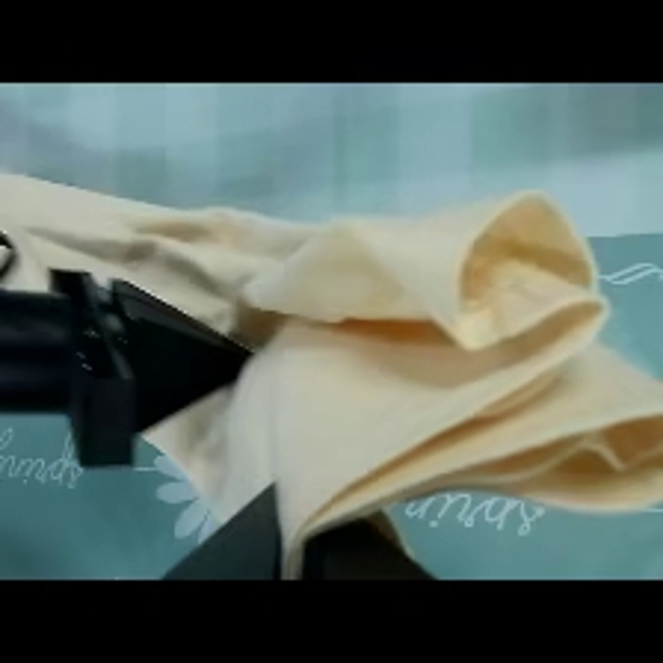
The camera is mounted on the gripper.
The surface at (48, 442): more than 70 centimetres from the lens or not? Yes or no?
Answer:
No
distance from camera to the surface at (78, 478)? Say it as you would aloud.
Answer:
Fifty centimetres
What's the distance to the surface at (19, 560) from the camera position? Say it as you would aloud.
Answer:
Fifty-three centimetres
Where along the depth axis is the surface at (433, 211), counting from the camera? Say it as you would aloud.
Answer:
Thirty-seven centimetres
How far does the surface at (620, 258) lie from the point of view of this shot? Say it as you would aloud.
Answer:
Thirty-three centimetres
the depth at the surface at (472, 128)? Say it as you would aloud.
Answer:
Thirty-six centimetres
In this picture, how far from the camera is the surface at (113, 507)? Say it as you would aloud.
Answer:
Forty-eight centimetres
